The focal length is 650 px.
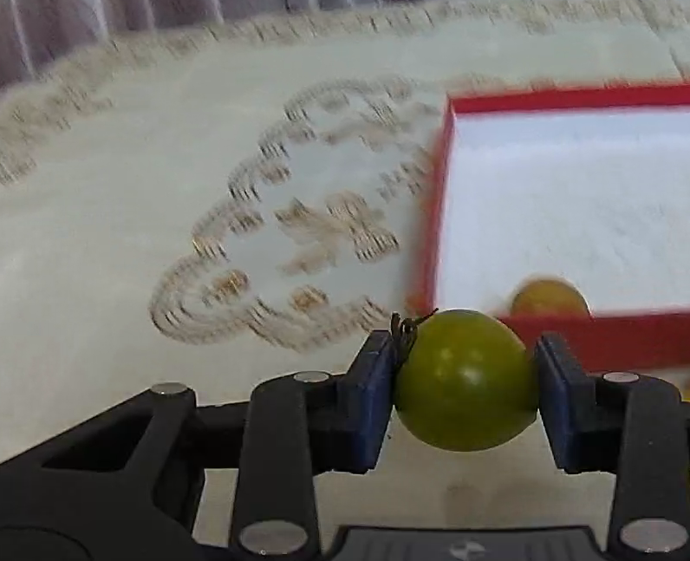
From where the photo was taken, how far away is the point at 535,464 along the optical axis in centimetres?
20.1

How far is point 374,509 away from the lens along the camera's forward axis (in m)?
0.20

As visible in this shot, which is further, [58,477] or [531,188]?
[531,188]

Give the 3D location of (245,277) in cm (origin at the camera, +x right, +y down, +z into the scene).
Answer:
(-4.8, -0.1, 31.4)

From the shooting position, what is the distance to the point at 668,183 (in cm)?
30.5

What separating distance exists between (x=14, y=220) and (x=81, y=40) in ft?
1.90

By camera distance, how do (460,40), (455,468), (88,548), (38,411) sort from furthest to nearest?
(460,40) > (38,411) > (455,468) > (88,548)

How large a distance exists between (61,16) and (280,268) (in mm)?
759

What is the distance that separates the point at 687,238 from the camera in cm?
26.9

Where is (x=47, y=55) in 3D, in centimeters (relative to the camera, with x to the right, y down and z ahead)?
(-46.2, -31.4, 86.5)

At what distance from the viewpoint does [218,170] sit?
0.41 metres

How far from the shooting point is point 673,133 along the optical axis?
0.34 m

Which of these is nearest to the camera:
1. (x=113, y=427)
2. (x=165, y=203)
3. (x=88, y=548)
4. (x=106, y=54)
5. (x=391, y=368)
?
(x=88, y=548)

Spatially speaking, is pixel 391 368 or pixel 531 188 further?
pixel 531 188

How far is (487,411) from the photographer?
0.13 m

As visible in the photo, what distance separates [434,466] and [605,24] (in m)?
0.47

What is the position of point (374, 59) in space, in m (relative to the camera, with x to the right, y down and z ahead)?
(0.022, -0.185, 0.525)

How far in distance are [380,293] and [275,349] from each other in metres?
0.05

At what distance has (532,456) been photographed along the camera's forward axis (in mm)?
204

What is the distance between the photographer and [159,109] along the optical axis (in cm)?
51.6

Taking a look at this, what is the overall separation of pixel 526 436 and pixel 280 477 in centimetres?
15.2

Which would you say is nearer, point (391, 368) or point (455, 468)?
point (391, 368)

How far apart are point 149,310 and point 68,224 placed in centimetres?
12.6
